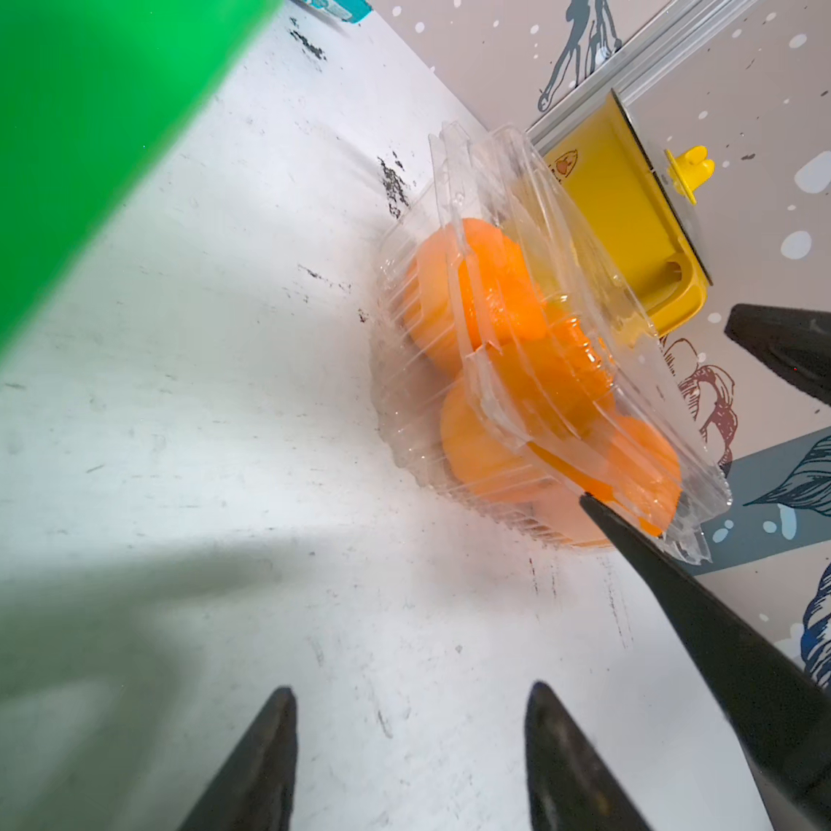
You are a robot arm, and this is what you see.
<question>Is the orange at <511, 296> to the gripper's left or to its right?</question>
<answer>I'd say right.</answer>
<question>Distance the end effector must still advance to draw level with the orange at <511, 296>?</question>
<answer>The orange at <511, 296>: 5.0in.</answer>
